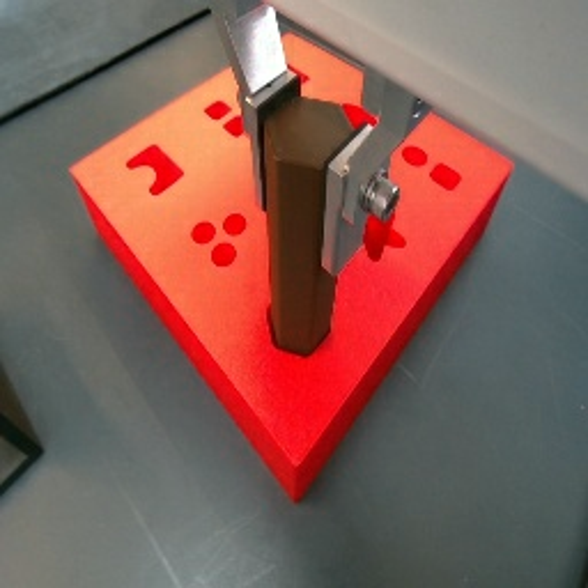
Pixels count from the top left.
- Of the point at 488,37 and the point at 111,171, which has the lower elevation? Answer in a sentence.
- The one that's lower is the point at 111,171.
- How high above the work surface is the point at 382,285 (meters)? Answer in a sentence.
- Relative to the work surface, the height of the point at 382,285 is 0.049 metres.
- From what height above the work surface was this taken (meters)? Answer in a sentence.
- The camera is 0.209 metres above the work surface.
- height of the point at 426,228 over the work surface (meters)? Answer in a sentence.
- Relative to the work surface, the height of the point at 426,228 is 0.049 metres.
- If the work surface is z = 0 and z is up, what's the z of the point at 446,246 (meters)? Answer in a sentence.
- Measured up from the work surface, the point at 446,246 is at 0.049 metres.
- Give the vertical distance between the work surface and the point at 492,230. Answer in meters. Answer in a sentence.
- Measured up from the work surface, the point at 492,230 is at 0.000 metres.
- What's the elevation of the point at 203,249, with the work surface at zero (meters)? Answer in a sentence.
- Measured up from the work surface, the point at 203,249 is at 0.050 metres.
